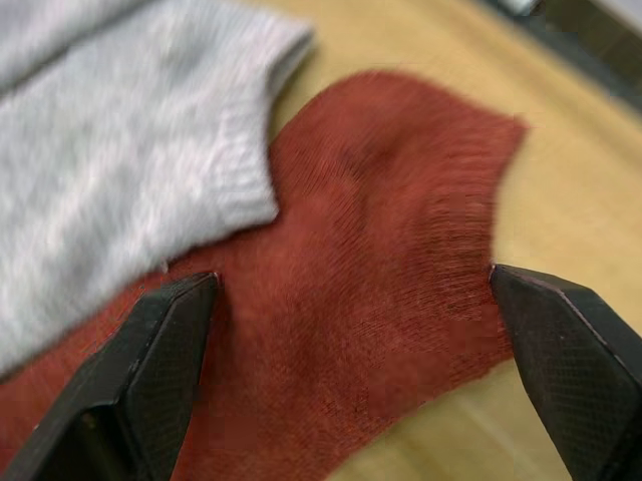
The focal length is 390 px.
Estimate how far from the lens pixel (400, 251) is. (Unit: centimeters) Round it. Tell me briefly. Around 11 centimetres.
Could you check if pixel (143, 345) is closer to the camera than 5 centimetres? no
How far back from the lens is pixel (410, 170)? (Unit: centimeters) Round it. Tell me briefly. Roughly 11 centimetres.
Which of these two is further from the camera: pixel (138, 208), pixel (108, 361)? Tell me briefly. I think pixel (138, 208).
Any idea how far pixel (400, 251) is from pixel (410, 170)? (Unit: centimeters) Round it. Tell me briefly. Around 2 centimetres.
